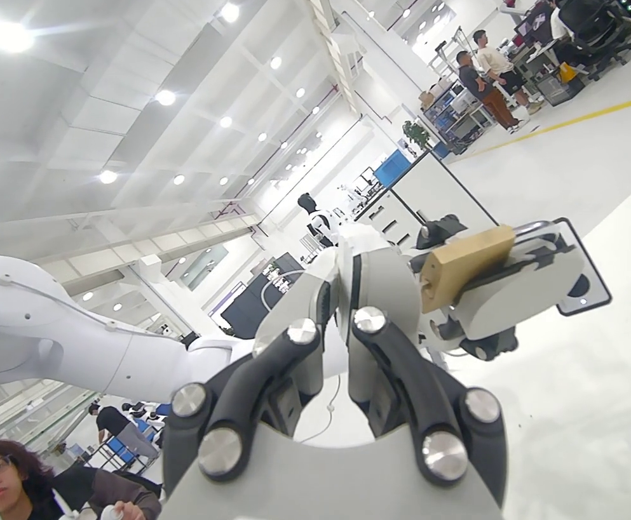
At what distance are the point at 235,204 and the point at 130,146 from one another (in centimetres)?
300.6

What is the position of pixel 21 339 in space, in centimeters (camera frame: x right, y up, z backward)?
(-35.0, -9.6, -34.9)

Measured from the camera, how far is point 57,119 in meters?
2.936

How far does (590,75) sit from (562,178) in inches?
89.47

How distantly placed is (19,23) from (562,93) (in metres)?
5.619

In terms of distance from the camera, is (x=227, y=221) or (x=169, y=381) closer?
(x=169, y=381)

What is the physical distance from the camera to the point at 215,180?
5911 millimetres

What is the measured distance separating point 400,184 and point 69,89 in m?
3.301

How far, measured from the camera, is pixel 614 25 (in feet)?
9.077

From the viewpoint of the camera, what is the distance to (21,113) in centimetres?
258.4

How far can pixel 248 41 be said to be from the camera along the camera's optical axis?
13.144 ft

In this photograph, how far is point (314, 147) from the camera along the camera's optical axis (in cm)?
640.8

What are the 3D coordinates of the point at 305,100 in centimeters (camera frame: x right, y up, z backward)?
(-16.5, 336.4, -616.0)

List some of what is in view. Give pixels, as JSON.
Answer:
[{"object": "padlock", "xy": [467, 269]}]

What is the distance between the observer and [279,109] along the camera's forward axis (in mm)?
5709

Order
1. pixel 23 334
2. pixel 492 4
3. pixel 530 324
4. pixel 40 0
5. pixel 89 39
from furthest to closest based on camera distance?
pixel 492 4 → pixel 89 39 → pixel 40 0 → pixel 530 324 → pixel 23 334

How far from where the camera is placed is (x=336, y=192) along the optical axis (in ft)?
20.295

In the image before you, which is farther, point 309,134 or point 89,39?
point 309,134
